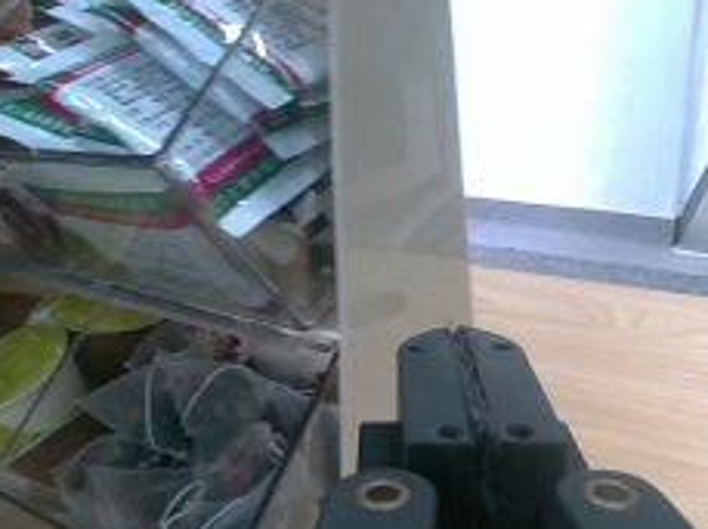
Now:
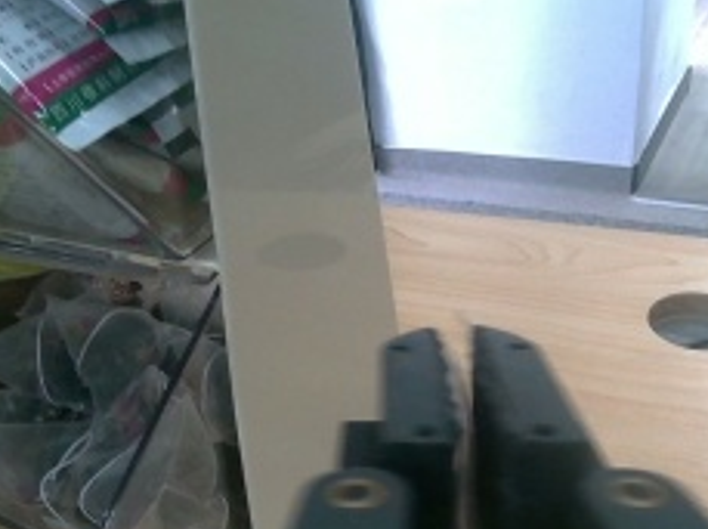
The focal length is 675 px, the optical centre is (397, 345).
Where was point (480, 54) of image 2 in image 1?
[525, 106]
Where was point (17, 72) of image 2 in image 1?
[191, 168]
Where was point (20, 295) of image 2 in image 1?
[128, 346]
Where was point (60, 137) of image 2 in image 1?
[222, 224]
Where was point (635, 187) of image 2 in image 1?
[677, 238]
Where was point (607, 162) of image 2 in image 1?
[649, 214]
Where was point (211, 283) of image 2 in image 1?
[330, 350]
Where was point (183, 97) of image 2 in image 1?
[320, 185]
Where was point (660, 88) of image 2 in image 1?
[703, 143]
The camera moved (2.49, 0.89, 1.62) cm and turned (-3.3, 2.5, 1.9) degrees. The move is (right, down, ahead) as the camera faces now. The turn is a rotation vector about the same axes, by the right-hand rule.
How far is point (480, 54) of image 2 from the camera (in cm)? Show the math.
Match in image 1: (525, 106)
Lens distortion: small
Corrected for the turn = (525, 106) rotated by (3.3, -2.5, -1.9) degrees = (489, 59)
Shift in x = 489 - 480 = 9 px, too small to triangulate
Depth by eye: about 176.7 cm
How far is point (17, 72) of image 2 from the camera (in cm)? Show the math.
Match in image 1: (191, 168)
Lens distortion: small
Corrected for the turn = (191, 168) rotated by (3.3, -2.5, -1.9) degrees = (148, 130)
Shift in x = 148 - 17 = 131 px
Pixels from centre = 148 - 397 = -249 px
Depth = (focal length * move right - pixels from centre * move ahead) / shift = (675 * 2.49 - (-249) * 1.62) / 131 = (1680.75 - (-403.38)) / 131 = 2084.13 / 131 = 15.9 cm
